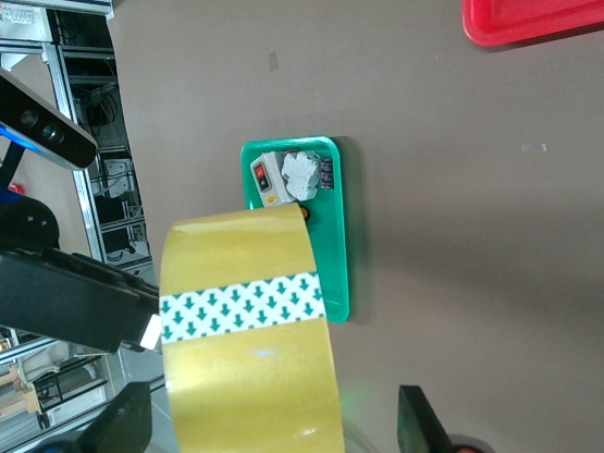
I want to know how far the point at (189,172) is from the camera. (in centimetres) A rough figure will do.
108 cm.
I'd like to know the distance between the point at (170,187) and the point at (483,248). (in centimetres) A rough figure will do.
87 cm.
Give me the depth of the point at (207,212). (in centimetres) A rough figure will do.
106 cm.
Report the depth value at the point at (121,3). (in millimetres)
1143 mm.
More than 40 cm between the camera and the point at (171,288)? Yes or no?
No.
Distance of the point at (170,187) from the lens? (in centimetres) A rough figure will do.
117 cm.
